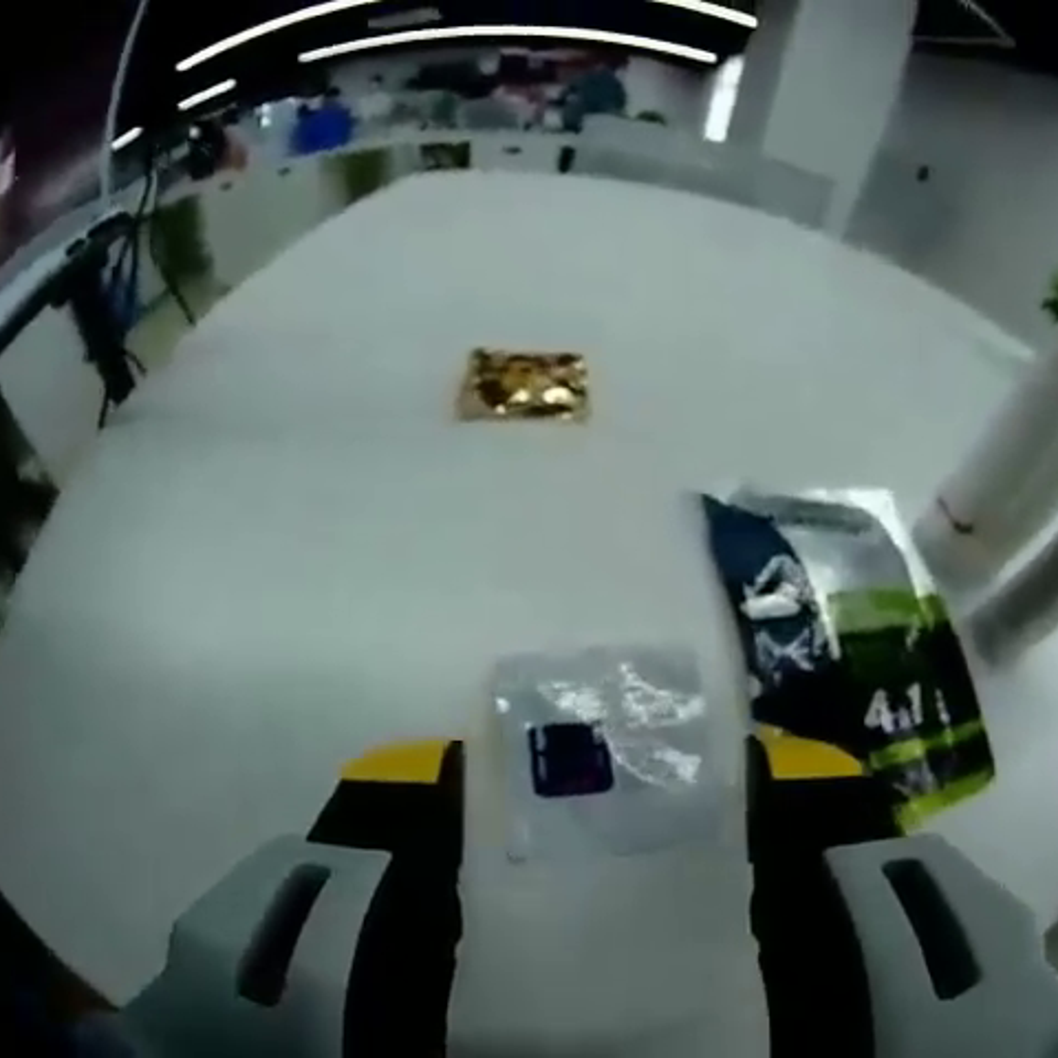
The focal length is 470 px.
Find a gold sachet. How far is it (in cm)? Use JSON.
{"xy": [527, 384], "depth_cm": 22.7}
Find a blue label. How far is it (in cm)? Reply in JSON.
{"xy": [596, 746], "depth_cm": 12.8}
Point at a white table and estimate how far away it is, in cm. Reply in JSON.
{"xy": [325, 530], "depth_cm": 15.9}
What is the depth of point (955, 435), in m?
0.292
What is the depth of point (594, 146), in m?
0.790
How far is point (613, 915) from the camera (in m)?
0.098
